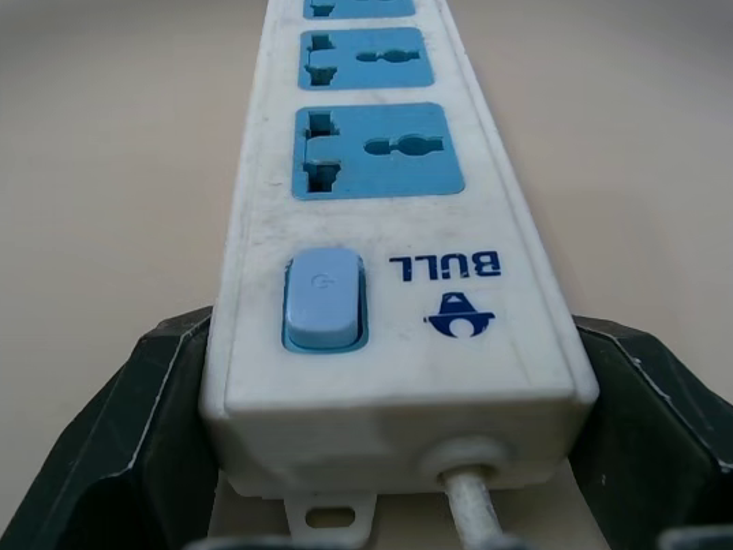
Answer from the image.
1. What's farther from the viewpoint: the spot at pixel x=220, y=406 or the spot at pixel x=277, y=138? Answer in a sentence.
The spot at pixel x=277, y=138 is further away.
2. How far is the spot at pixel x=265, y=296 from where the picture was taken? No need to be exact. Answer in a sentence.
The camera is 82mm from the spot at pixel x=265, y=296.
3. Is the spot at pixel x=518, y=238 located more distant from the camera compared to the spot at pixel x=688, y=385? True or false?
true
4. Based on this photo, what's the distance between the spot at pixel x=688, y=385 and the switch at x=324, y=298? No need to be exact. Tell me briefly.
48mm or so.
